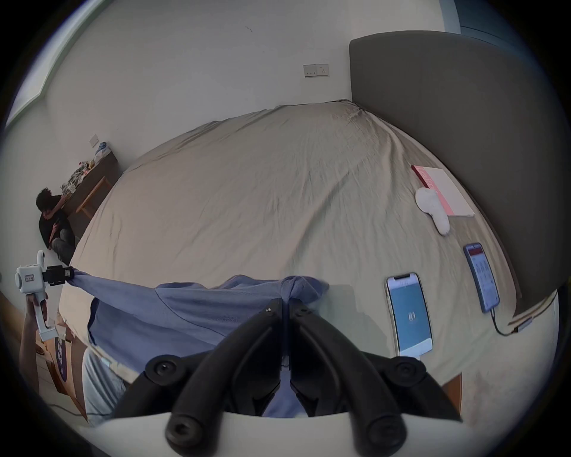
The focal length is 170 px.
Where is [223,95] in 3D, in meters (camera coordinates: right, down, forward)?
(-0.437, -0.941, 0.901)

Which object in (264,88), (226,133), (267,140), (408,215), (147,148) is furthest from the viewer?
(147,148)

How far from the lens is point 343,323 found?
8.74 inches

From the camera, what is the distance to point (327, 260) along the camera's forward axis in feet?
0.951

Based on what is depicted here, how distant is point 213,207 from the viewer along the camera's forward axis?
42.1cm

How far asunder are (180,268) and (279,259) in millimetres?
222

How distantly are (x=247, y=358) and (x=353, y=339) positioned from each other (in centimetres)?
22.1

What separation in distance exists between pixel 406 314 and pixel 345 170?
14.94 inches

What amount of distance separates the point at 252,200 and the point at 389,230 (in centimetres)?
32.3

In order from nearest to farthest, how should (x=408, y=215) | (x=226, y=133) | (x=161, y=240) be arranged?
(x=408, y=215), (x=161, y=240), (x=226, y=133)

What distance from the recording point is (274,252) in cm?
31.4

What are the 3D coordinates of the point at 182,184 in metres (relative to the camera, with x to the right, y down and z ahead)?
(-0.381, -0.165, 0.538)

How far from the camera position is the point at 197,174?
0.556 meters

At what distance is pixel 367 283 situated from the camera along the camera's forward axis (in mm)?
252

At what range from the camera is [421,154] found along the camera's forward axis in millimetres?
454

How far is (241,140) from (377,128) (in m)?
0.617

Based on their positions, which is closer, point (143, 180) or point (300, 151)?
point (300, 151)

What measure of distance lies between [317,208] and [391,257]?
0.601ft

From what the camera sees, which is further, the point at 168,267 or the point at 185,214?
the point at 185,214

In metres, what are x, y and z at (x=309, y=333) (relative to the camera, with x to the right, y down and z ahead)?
(0.011, 0.048, 0.068)

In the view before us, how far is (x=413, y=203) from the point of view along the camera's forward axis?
0.334m

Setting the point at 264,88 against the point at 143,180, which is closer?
the point at 143,180

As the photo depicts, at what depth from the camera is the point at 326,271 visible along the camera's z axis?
27.9cm
